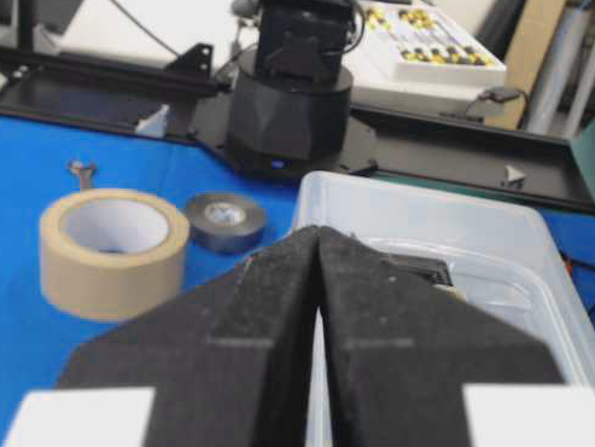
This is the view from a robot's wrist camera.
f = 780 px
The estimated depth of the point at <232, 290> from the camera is 110 mm.
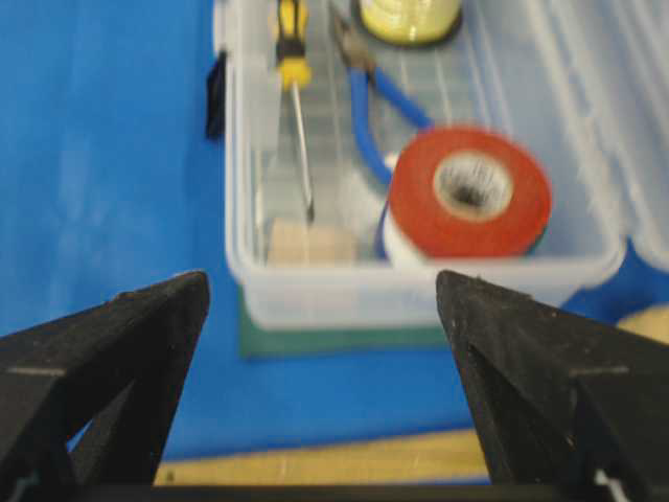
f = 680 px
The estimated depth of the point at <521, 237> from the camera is 300 mm.
